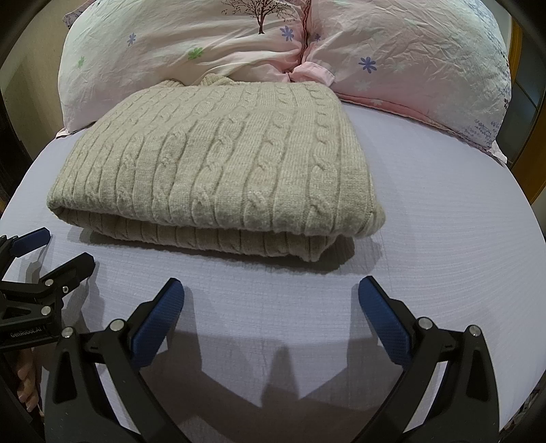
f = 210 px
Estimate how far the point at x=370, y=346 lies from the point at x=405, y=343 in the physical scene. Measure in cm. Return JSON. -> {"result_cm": 4.3}
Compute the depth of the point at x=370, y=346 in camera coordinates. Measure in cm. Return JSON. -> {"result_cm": 9.2}
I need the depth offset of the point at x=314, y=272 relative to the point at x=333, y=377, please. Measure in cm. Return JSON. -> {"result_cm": 3.5}
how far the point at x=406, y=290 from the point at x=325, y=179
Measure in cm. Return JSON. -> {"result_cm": 8.8}
